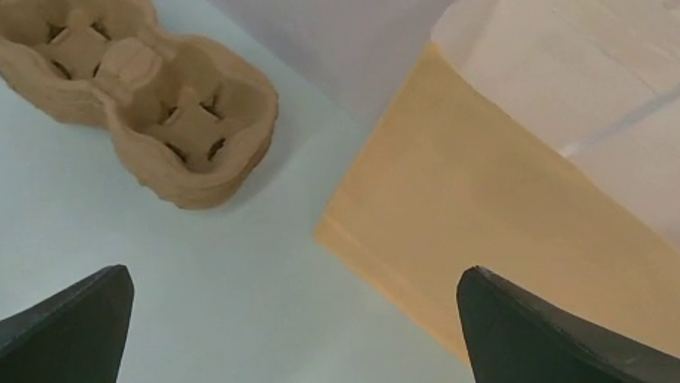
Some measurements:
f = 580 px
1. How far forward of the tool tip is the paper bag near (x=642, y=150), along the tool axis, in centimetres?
~16.2 centimetres
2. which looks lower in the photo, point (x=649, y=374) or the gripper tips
point (x=649, y=374)
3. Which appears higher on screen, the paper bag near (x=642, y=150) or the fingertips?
the paper bag near (x=642, y=150)
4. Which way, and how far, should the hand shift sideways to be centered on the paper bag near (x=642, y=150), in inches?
right 8.1 inches
